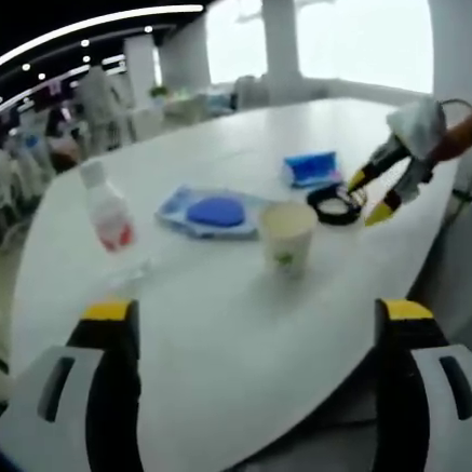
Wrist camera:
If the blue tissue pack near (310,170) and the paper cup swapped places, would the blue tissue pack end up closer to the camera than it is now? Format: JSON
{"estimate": "yes"}
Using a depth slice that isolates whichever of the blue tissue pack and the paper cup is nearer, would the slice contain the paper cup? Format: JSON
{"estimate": "yes"}
